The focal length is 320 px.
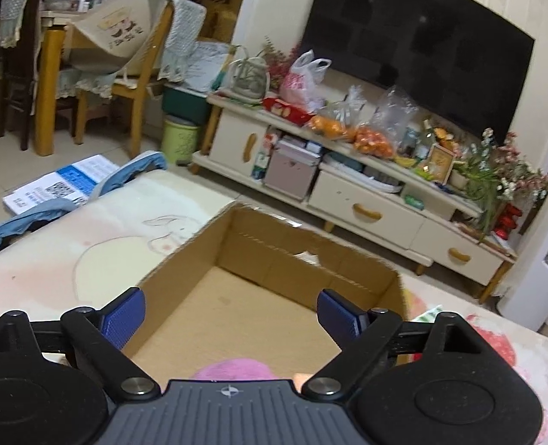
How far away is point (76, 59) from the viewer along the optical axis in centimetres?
132.1

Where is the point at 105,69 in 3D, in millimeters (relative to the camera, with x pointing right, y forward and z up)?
(-856, 1383, 808)

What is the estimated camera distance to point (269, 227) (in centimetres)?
37.8

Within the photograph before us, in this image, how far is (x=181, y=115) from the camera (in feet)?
5.160

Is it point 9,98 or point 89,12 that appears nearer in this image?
point 89,12

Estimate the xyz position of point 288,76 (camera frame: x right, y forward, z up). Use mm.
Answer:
(76, 1311, 635)

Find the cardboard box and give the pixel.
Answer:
(306, 259)

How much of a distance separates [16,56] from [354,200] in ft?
6.058

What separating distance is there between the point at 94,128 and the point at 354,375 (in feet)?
6.890

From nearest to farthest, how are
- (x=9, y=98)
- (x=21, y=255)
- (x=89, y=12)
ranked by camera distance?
(x=21, y=255), (x=89, y=12), (x=9, y=98)

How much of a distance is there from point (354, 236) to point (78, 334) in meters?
1.451

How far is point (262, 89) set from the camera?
4.687 ft

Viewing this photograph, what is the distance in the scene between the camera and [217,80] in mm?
1507

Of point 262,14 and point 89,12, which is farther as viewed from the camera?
point 262,14

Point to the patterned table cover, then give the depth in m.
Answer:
(36, 253), 0.317 m

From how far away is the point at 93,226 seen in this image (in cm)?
39.9

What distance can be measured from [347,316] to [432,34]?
1554 mm

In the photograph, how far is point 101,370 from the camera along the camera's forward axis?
0.197 feet

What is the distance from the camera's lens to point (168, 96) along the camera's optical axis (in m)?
1.553
